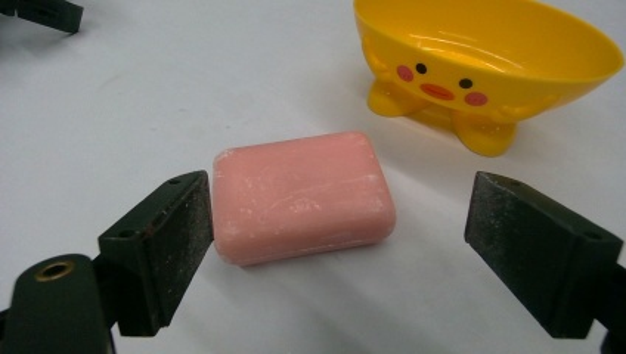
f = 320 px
What's the z-distance of the spot at pixel (499,267) from the camera? (in cm) About 8.4 cm.
whats closer to the camera the spot at pixel (174,294) or the pink soap bar at (303,195) The spot at pixel (174,294).
Guess how far the spot at pixel (589,295) is from the lens. (in cm) About 6.4 cm.
is the spot at pixel (143,319) closer than 9 cm to the camera Yes.
How far is the spot at pixel (78,185) from where the picture was taken? (in cm) About 17.9 cm.
I need to know which is nearer the camera, the spot at pixel (448,250) or the spot at pixel (52,143). The spot at pixel (448,250).
how far apart the spot at pixel (143,319) and the pink soap bar at (303,195)
(in cm) About 7.9 cm.
